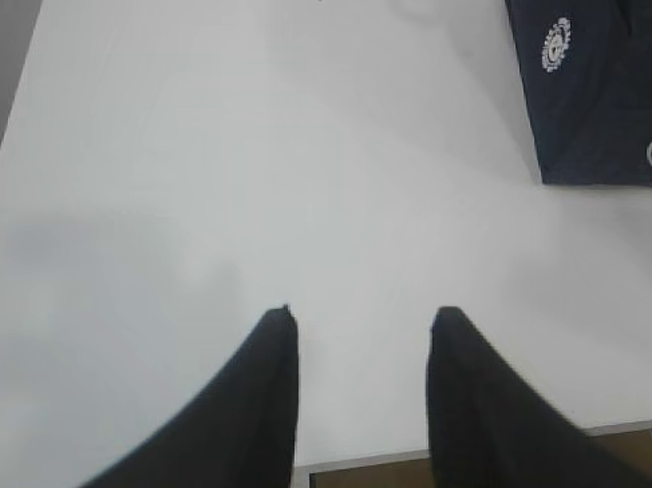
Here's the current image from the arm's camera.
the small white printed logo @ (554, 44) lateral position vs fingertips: 13.1 centimeters right
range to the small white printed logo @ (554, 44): 43.8 centimeters
